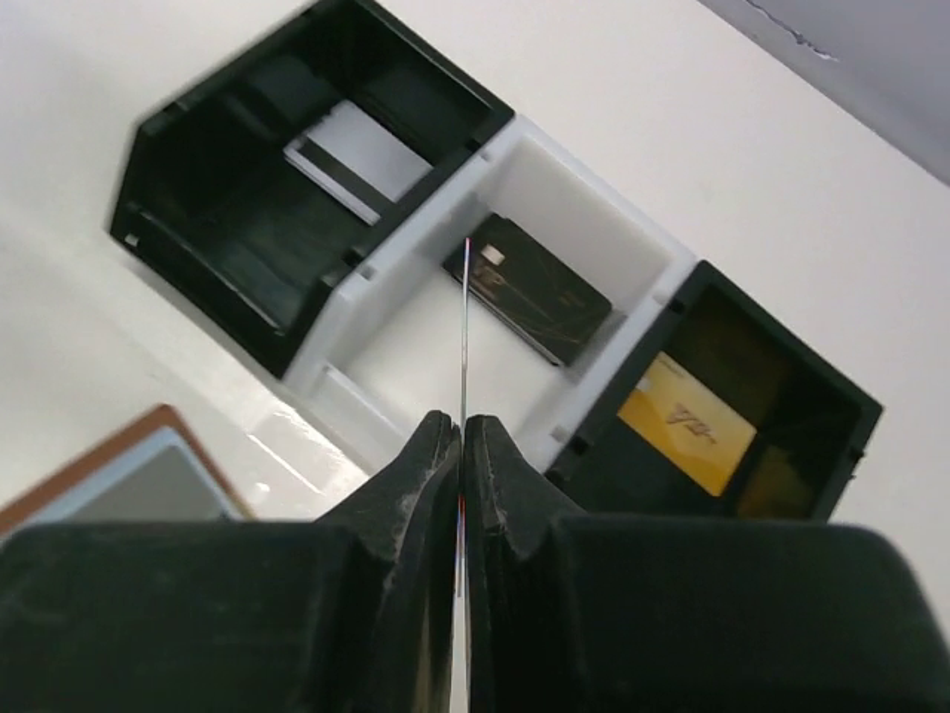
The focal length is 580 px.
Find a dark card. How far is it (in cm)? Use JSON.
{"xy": [526, 285], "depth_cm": 34.8}
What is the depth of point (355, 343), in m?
0.30
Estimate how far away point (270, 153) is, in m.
0.34
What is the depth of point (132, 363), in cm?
30.4
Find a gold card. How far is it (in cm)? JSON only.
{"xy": [671, 409], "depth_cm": 34.9}
